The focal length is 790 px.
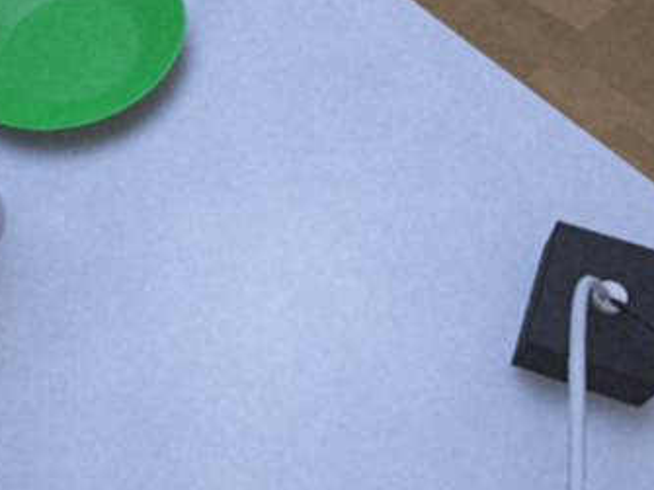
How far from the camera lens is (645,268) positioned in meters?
0.485

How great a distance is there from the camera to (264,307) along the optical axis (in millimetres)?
523

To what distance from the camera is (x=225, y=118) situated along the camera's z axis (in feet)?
1.946

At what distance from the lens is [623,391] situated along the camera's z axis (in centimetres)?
47.2

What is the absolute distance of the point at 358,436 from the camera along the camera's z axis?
483 millimetres
